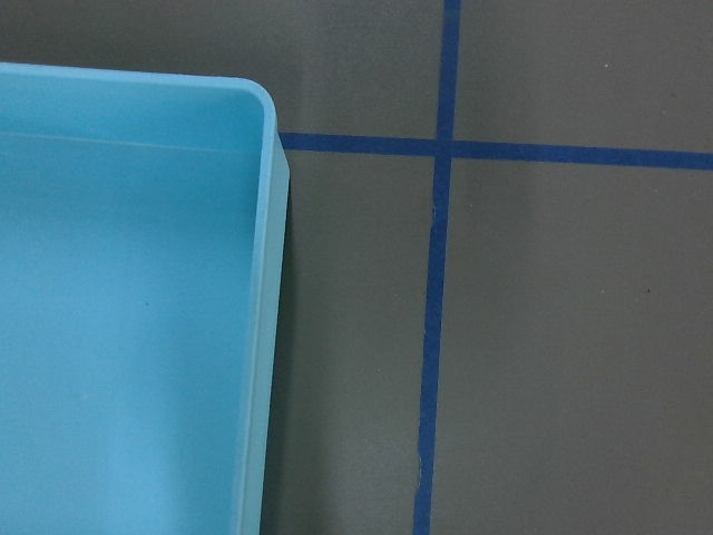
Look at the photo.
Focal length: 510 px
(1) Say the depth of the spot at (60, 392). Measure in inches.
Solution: The camera is 12.3 in from the spot at (60, 392).
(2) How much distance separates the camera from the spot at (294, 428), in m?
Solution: 0.314 m or so.
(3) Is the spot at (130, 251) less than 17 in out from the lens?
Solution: yes
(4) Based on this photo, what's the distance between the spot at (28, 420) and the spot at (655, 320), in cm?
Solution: Around 38.7 cm.
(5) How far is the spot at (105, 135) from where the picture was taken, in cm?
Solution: Close to 30.0 cm.
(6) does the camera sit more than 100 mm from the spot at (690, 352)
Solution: yes
